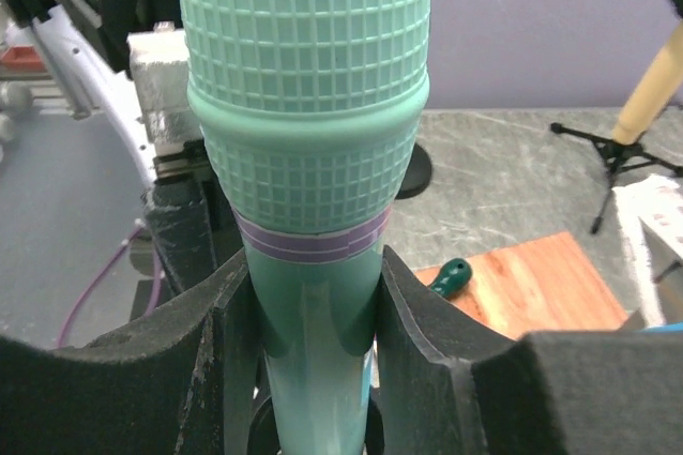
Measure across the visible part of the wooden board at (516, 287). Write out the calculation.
Physical size ~ 17.8 cm
Endpoints: (458, 293), (601, 279)
Apparent size = sqrt((601 - 458)**2 + (293 - 279)**2) = 144 px
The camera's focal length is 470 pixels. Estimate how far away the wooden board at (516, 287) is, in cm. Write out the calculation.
Distance = focal length * physical size / apparent size = 470 * 17.8 / 144 = 58.1 cm
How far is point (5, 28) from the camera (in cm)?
88.4
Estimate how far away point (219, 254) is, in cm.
20.2
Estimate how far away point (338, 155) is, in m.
0.074
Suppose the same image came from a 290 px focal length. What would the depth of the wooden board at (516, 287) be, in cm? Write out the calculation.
Distance = focal length * physical size / apparent size = 290 * 17.8 / 144 = 35.8 cm
